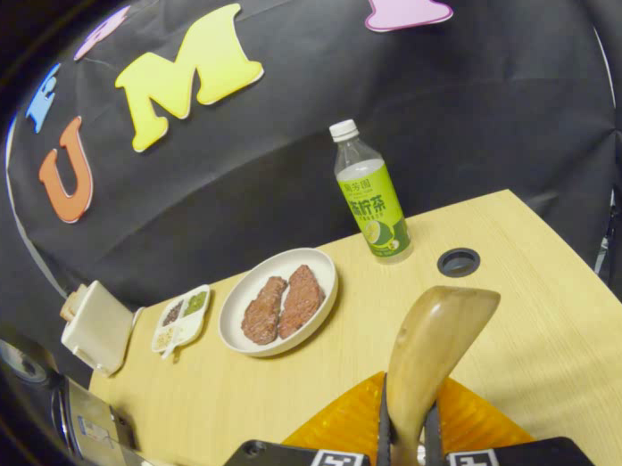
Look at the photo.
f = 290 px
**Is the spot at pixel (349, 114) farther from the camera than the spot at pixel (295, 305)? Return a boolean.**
True

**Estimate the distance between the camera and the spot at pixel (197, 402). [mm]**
313

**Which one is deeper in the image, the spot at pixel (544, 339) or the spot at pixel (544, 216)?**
spot at pixel (544, 216)

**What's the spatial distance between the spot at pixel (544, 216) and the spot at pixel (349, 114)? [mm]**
543

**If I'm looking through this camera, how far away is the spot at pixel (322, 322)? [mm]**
323

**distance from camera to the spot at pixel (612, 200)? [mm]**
424

